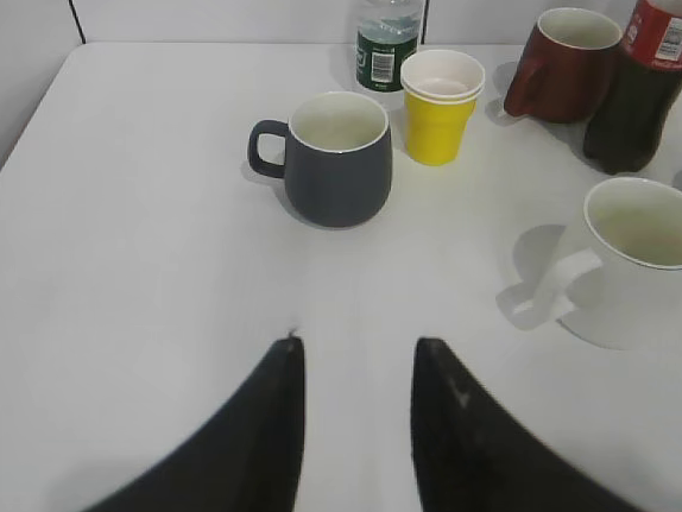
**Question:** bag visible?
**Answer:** No.

